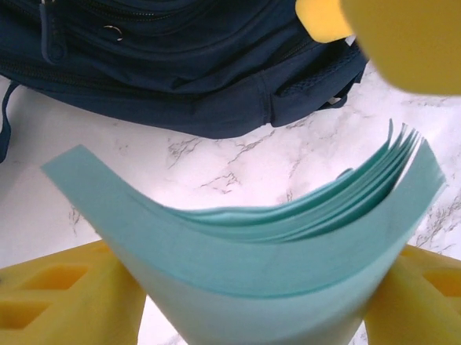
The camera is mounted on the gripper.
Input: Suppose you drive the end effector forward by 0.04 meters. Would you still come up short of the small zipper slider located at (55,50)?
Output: yes
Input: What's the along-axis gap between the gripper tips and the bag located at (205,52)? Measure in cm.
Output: 12.2 centimeters
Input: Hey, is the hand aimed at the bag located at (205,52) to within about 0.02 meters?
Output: no
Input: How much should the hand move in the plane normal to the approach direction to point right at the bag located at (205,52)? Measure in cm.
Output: left by 3.0 centimeters, up by 3.7 centimeters
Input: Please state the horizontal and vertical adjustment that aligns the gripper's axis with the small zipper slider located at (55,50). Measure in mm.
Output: left by 109 millimeters, up by 42 millimeters
